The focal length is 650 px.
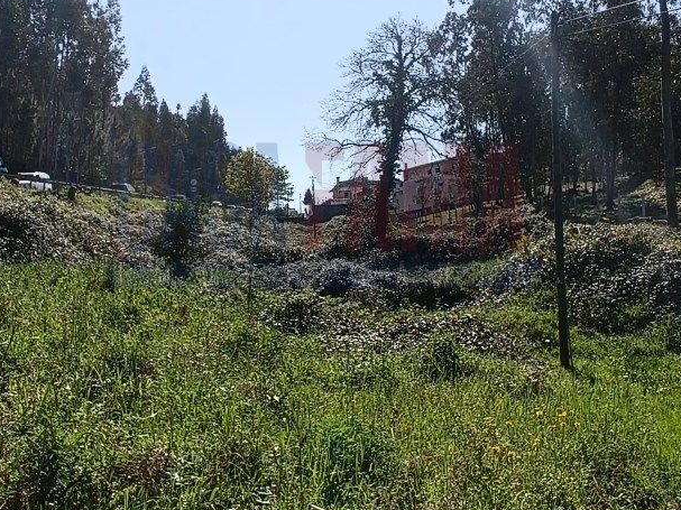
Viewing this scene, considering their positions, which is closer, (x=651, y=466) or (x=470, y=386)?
(x=651, y=466)

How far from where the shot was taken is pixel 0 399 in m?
6.37

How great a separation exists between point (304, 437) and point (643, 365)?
31.0 ft

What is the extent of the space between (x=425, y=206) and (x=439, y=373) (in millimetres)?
24649

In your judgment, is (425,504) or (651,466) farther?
(651,466)

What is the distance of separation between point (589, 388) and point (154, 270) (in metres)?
13.4

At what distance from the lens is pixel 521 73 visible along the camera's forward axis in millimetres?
38357

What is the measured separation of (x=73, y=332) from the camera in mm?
9692

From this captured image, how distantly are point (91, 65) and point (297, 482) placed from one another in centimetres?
5080

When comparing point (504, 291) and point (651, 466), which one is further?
point (504, 291)

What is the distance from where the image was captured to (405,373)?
10610 millimetres

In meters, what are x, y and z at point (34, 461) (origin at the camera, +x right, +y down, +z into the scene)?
(-2.18, 1.45, 4.73)

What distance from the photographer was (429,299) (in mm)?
19697

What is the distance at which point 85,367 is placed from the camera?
7.98 metres

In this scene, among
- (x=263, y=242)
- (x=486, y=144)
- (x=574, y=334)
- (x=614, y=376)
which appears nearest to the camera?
(x=614, y=376)

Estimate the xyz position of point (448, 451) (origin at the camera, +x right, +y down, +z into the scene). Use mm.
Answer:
(1041, 1884, 6525)

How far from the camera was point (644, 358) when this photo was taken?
14.5 m

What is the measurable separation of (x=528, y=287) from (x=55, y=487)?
665 inches

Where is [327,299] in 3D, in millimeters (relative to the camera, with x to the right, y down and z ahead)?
(-385, 1230, 18568)

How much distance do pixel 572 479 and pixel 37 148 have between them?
64.4 metres

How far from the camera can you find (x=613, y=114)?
1513 inches

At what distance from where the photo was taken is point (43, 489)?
4640 millimetres

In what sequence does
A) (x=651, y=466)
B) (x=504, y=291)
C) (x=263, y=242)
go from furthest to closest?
(x=263, y=242) > (x=504, y=291) > (x=651, y=466)
